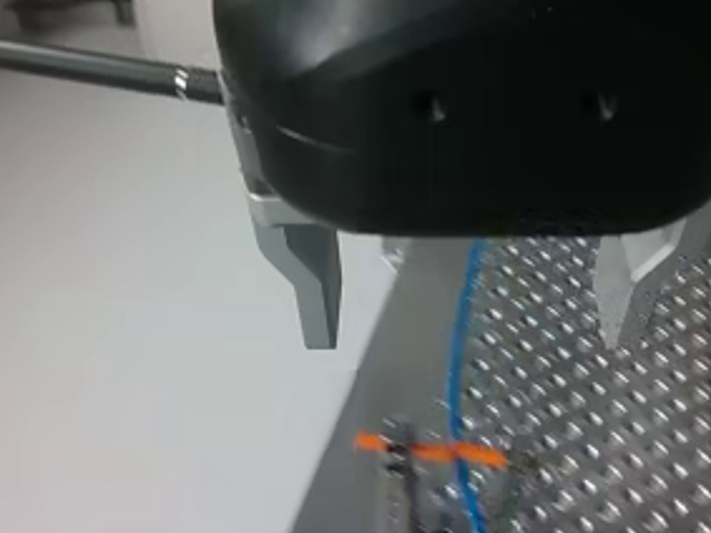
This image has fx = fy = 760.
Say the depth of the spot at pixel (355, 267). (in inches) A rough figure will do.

20 inches

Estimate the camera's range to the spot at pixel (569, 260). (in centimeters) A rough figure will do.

46 centimeters

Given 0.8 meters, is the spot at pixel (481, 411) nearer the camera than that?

yes

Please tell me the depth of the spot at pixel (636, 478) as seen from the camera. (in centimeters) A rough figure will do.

34 centimeters

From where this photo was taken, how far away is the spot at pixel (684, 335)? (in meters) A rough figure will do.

0.41 meters

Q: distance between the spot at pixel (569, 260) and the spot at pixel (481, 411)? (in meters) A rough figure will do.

0.13 meters

